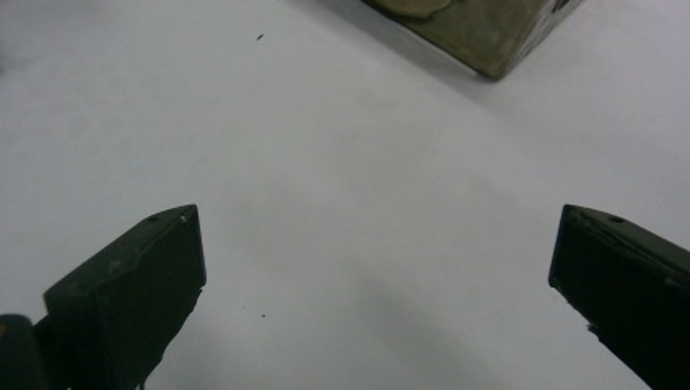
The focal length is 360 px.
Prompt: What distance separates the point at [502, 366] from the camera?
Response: About 14.9 centimetres

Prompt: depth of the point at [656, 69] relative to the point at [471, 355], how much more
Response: About 7.6 centimetres

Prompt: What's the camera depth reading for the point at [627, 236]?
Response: About 7.0 centimetres

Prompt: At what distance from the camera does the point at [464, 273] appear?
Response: About 16.6 centimetres

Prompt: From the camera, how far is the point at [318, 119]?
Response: About 20.3 centimetres

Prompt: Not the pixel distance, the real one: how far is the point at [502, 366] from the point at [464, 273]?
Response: About 4.1 centimetres

